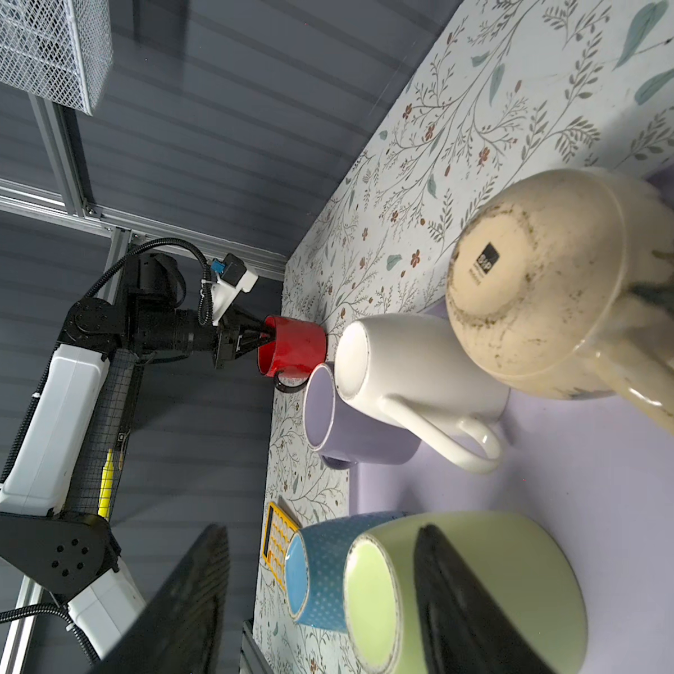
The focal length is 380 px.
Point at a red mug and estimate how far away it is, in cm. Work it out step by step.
Position in the image: (295, 347)
Edges: (286, 379), (299, 320)
Size in pixels = sqrt((299 - 286)**2 + (379 - 320)**2) = 60 px
Actual size ~ 8.9 cm
Distance from the camera = focal length * actual size / size in pixels = 380 * 8.9 / 60 = 56.4 cm
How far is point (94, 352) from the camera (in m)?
0.480
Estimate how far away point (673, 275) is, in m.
0.138
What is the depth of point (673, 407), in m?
0.124
